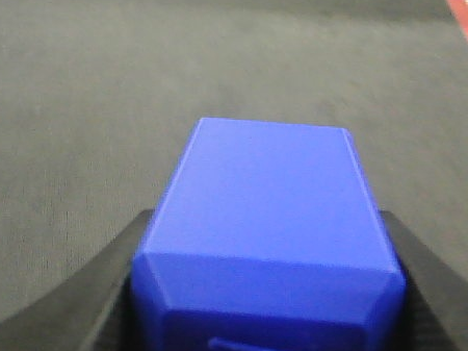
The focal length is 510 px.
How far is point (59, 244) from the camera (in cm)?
37.4
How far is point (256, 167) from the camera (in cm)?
12.2
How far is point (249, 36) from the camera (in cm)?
63.6
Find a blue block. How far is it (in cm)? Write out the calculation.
Position in the image: (266, 269)
Endpoints: (137, 252), (393, 252)
Size in pixels = 393 - 137 = 256 px
Physical size ≈ 4.6 cm
Depth = focal length · physical size / size in pixels = 510 · 4.6 / 256 = 9.2 cm
